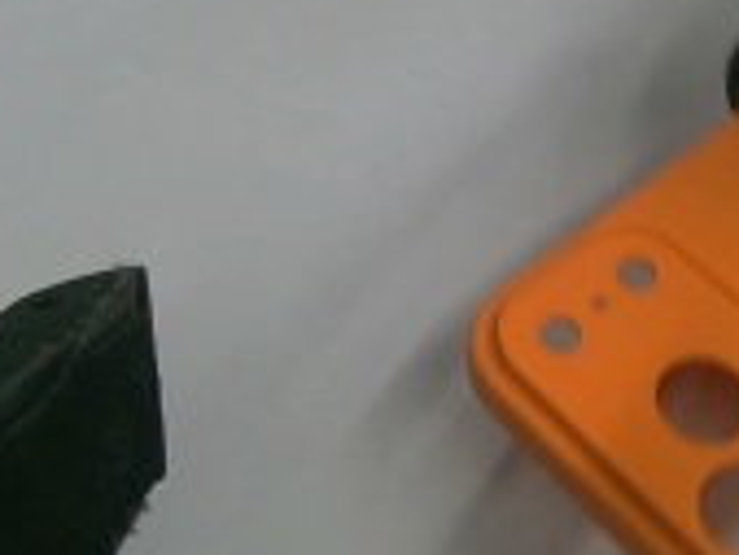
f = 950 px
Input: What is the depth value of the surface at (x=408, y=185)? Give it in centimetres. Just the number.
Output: 23.9
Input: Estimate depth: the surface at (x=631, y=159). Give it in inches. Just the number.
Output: 9.7
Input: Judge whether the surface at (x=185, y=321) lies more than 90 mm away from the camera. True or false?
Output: True
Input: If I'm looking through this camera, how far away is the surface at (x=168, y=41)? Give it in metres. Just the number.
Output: 0.268
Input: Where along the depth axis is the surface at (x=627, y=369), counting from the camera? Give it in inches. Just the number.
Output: 6.4
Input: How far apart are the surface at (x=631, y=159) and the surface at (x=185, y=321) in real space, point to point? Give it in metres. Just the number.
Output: 0.121
